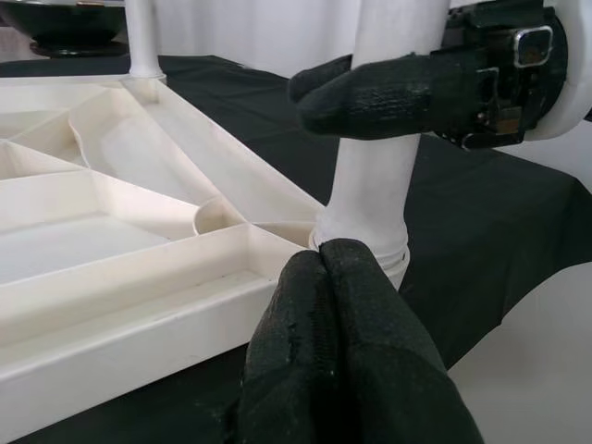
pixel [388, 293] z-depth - 7.1 centimeters.
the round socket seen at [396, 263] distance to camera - 19.2 centimeters.
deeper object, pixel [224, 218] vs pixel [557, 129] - Pixel [224, 218].
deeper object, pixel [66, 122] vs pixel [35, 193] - Pixel [66, 122].
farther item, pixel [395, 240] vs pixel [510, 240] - Pixel [510, 240].
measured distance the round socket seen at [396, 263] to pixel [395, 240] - 1.3 centimeters.
